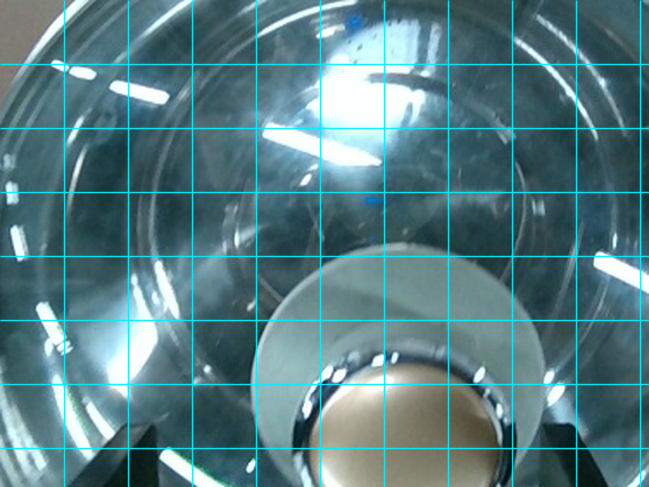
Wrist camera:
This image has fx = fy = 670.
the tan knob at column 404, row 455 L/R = right
